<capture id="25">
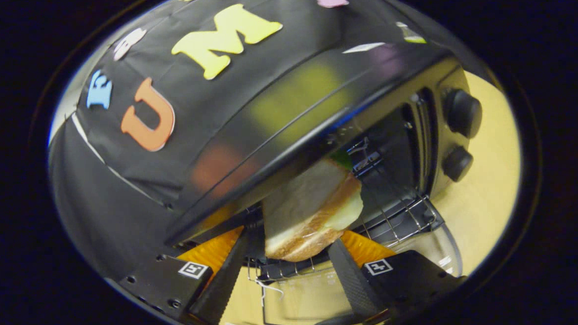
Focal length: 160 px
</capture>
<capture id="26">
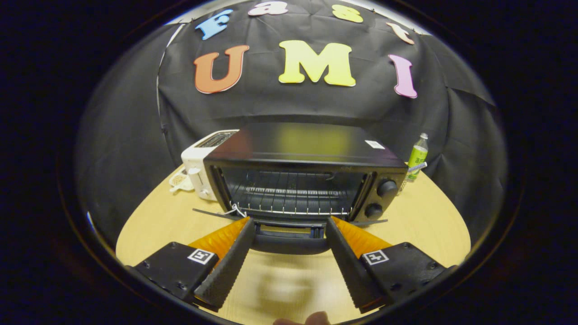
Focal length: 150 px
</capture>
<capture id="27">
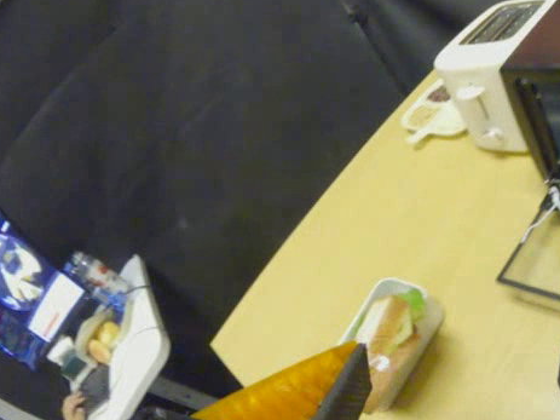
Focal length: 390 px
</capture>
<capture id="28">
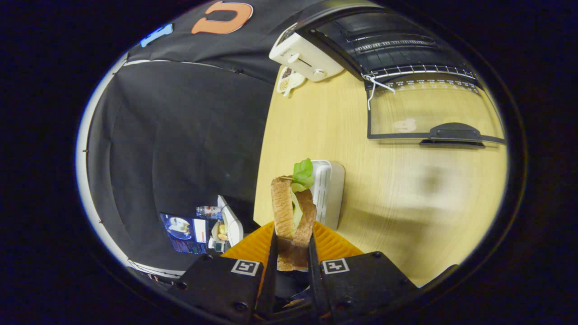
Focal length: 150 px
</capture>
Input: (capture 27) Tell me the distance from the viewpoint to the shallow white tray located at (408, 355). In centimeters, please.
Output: 31.8
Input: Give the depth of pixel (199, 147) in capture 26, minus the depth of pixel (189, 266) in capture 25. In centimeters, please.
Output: 25.5
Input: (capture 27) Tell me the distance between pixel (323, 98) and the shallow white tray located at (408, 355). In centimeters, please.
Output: 81.1
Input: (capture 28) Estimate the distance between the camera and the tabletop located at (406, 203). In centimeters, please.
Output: 16.5
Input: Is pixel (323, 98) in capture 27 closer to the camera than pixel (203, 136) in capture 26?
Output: No.
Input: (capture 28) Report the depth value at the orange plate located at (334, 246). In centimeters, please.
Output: 8.6
